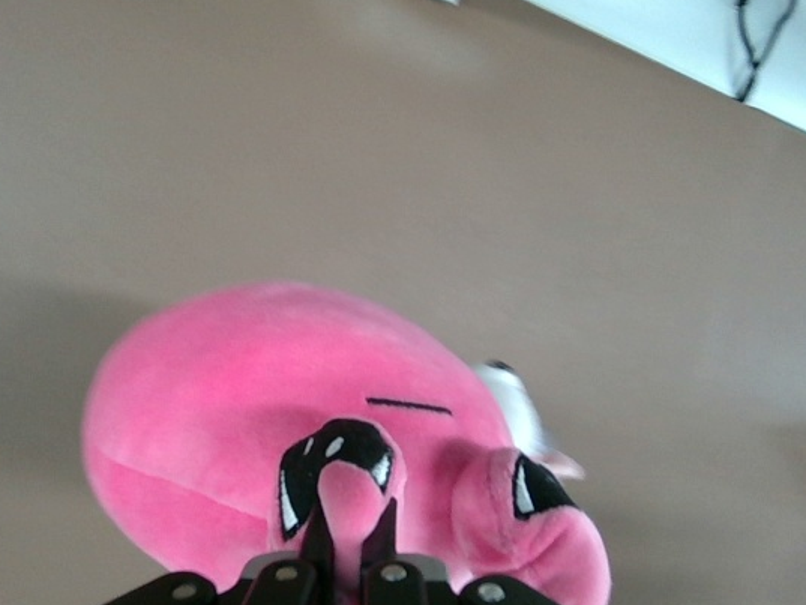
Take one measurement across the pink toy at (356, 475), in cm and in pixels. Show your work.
Real span ≈ 17.8 cm
Edges: (107, 358), (608, 595)
Span in pixels = √((608 - 107)² + (595 - 358)²) = 554 px
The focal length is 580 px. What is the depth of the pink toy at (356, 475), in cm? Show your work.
Distance = focal length · real span / span in pixels = 580 · 17.8 / 554 = 18.6 cm
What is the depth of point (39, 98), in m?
0.46
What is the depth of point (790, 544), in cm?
76.9
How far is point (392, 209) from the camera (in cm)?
56.3
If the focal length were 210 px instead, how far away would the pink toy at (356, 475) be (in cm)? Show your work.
Distance = focal length · real span / span in pixels = 210 · 17.8 / 554 = 6.7 cm
